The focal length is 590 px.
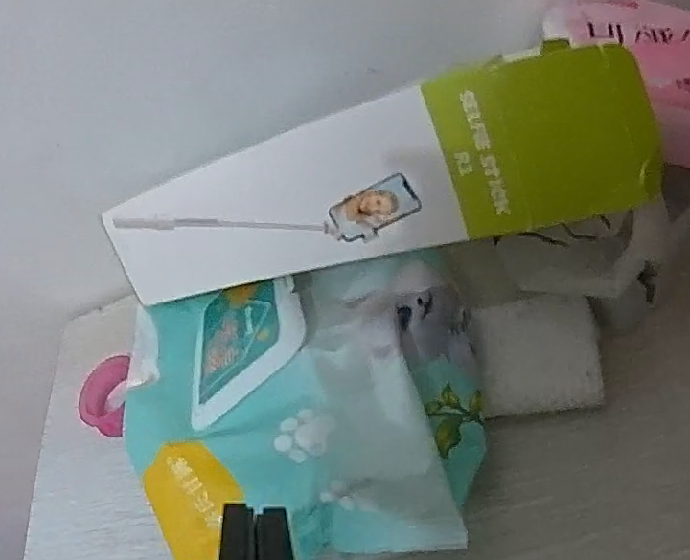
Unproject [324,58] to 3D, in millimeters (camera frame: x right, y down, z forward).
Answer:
(-6, -98, 247)

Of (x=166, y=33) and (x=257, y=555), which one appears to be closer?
(x=257, y=555)

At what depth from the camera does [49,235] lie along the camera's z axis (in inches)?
11.78

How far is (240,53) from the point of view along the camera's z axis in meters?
0.24

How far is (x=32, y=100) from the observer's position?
23.7 centimetres

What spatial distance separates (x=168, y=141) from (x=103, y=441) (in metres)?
0.15

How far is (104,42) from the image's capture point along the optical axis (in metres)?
0.22

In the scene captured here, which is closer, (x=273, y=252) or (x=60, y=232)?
(x=273, y=252)

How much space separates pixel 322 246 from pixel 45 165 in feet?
0.52

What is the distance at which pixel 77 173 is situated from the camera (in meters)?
0.27

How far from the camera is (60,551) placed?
23.1 centimetres

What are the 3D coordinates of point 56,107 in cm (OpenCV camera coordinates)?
(-12.9, -8.5, 24.3)

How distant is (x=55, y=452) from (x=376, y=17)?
0.27 meters

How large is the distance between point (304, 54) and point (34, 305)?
235mm

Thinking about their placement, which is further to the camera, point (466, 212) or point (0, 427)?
point (0, 427)

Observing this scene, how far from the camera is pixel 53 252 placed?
1.016ft

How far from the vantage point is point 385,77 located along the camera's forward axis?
0.26 meters

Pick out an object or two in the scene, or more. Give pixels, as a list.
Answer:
- teal wipes pack (307, 416)
